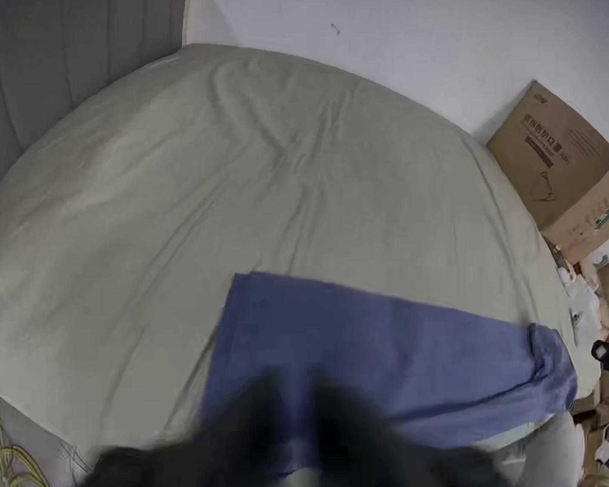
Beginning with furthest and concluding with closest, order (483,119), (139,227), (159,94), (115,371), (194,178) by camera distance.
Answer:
(483,119) > (159,94) > (194,178) > (139,227) > (115,371)

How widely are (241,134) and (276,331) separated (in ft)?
0.988

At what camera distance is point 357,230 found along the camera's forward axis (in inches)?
11.92

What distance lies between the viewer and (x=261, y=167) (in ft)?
1.044

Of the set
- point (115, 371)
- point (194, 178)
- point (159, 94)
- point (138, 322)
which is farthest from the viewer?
point (159, 94)

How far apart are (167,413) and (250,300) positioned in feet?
0.395

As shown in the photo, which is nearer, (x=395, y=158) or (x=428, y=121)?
(x=395, y=158)

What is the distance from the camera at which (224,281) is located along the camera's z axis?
0.702 feet

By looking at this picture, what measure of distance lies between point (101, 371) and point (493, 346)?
1.494ft

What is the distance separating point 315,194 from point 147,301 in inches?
9.17

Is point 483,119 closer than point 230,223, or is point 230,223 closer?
point 230,223

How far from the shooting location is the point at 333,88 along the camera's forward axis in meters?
0.621

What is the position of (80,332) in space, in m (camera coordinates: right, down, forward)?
(-0.193, 0.072, 0.142)

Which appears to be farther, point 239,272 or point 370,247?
point 370,247

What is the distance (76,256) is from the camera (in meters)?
0.176

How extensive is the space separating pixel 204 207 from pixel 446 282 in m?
0.325

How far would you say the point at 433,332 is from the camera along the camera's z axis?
0.247 metres

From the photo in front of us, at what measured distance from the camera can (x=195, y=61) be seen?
553 mm

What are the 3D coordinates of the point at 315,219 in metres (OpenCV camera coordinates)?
(0.013, -0.029, 0.292)

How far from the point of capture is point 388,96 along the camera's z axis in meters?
0.768

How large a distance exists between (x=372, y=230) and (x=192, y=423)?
28.7cm

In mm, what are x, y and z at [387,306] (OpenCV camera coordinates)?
(90, 66, 250)

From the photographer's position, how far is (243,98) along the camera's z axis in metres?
0.436
